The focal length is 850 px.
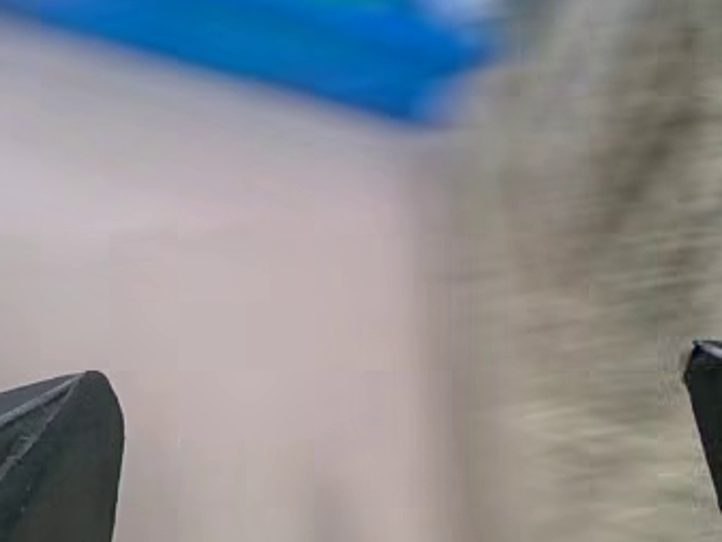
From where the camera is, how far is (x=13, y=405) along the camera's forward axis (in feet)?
0.244

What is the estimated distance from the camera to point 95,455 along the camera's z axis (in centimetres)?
8.5

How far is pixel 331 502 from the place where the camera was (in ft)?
0.736

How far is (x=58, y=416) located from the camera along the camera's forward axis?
0.075m

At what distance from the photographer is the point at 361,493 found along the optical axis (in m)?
0.231

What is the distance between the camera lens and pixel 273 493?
22.0 cm
